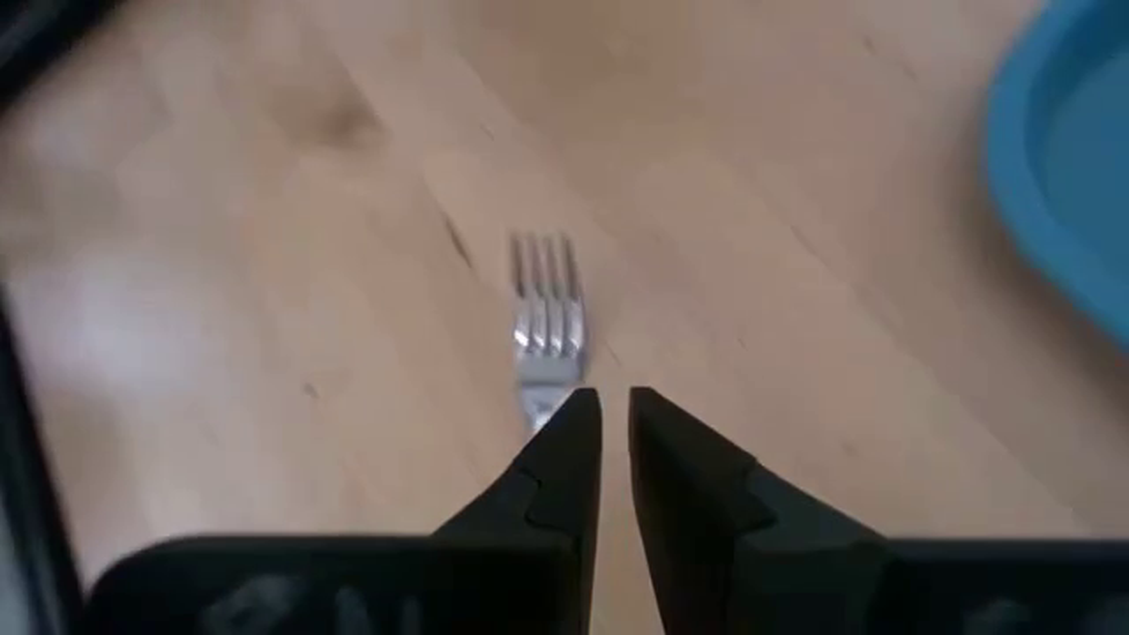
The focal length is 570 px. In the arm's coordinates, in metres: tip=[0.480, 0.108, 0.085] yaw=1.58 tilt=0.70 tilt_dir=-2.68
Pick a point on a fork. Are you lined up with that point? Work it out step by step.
Fork: at (545, 321)
Going straight down, the gripper lands at: (685, 435)
Gap right in the image ≈ -0.049 m
Gap up in the image ≈ 0.042 m
Image right, in the arm's axes = (cos(yaw), sin(yaw)) = (cos(1.58), sin(1.58)) = (-0.009, 1.000)
Image up, in the arm's axes = (-sin(yaw), cos(yaw)) = (-1.000, -0.009)
Move = gap right × image right + gap up × image up = -0.049 × (-0.009, 1.000) + 0.042 × (-1.000, -0.009) = (-0.042, -0.049) m
Target = tip + move = (0.480, 0.108) + (-0.042, -0.049) = (0.438, 0.059) m
Length of the move = √((-0.042)² + (-0.049)²) = 0.065 m
Lined up (within 0.02 m)? 0.065 ≥ 0.02, so no
